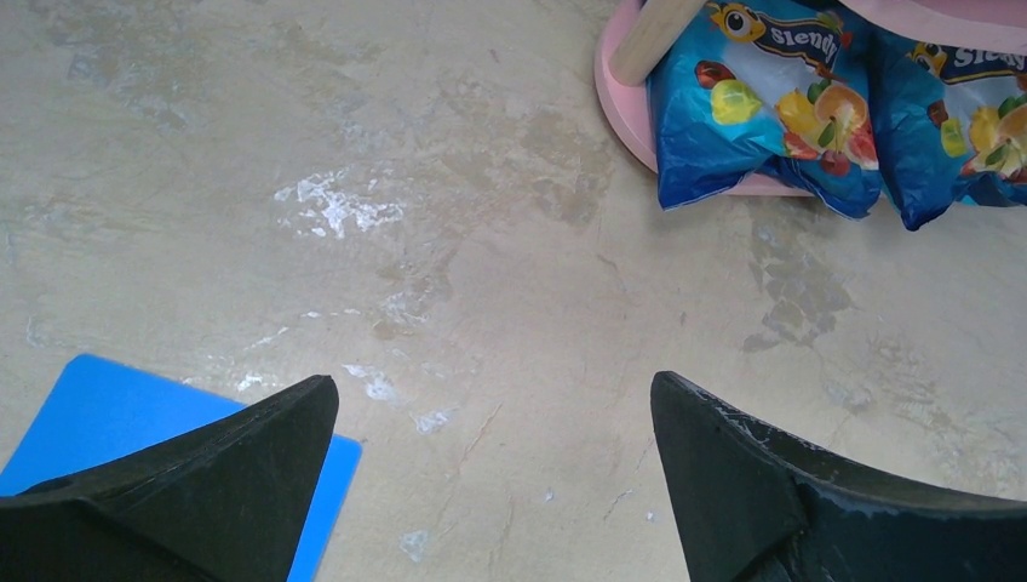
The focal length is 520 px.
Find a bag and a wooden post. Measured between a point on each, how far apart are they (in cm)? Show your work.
Bag: pixel (757, 79), depth ≈ 35.5 cm
Wooden post: pixel (665, 33), depth ≈ 32.9 cm
Difference across the image ≈ 7.3 cm
Depth difference = 35.5 - 32.9 = 2.6 cm
Distance = sqrt(difference across the image^2 + depth difference^2) = sqrt(7.3^2 + 2.6^2) = 7.7 cm
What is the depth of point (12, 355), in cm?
27.0
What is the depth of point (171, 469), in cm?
7.9
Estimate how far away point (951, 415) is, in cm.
42.2
